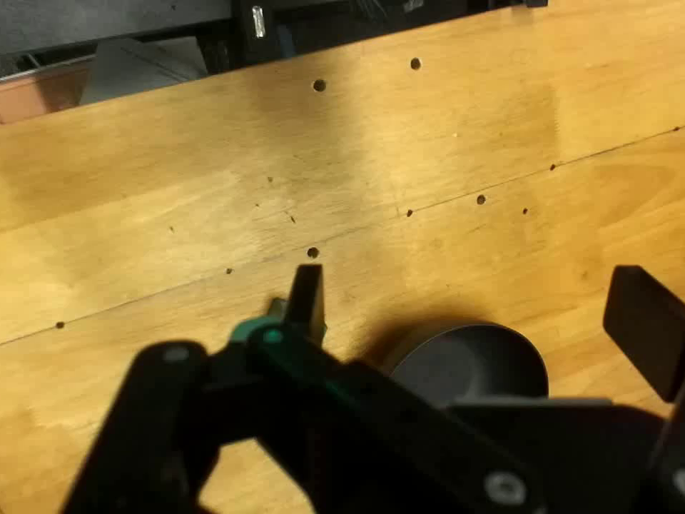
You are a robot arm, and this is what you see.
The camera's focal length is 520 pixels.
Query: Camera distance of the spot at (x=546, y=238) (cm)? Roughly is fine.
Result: Estimated at 52 cm.
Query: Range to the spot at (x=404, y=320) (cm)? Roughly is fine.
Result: It's roughly 49 cm from the lens.
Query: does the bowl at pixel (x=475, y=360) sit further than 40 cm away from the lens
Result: yep
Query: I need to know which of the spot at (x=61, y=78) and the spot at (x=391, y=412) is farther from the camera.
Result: The spot at (x=61, y=78) is the more distant one.
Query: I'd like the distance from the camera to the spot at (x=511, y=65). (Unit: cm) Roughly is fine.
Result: Roughly 47 cm.
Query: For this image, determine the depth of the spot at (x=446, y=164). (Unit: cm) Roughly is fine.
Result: Approximately 47 cm.
